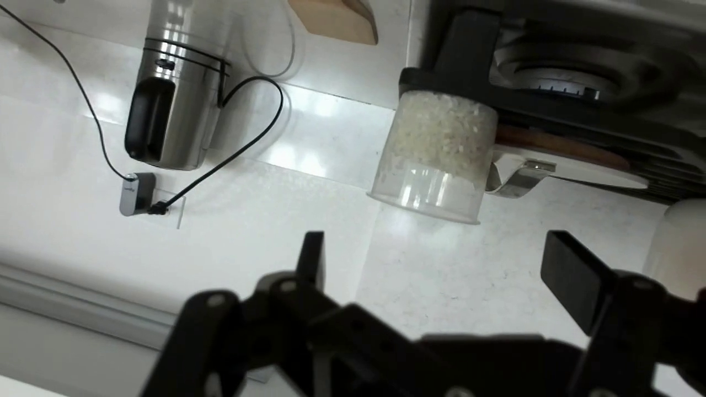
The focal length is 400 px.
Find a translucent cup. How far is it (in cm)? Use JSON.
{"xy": [437, 155], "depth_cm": 21.0}
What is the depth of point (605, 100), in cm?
30.8
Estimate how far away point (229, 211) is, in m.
0.794
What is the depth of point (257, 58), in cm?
55.7
